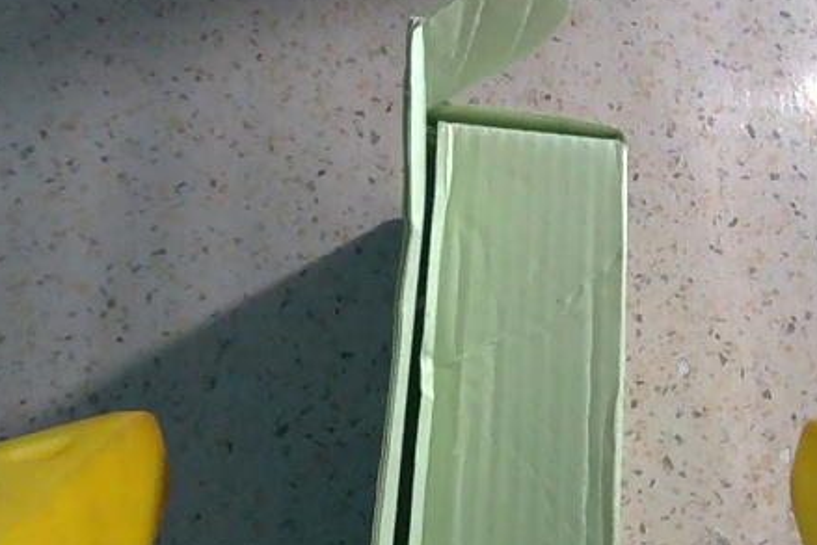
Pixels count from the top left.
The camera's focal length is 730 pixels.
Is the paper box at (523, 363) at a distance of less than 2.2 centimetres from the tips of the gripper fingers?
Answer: nope
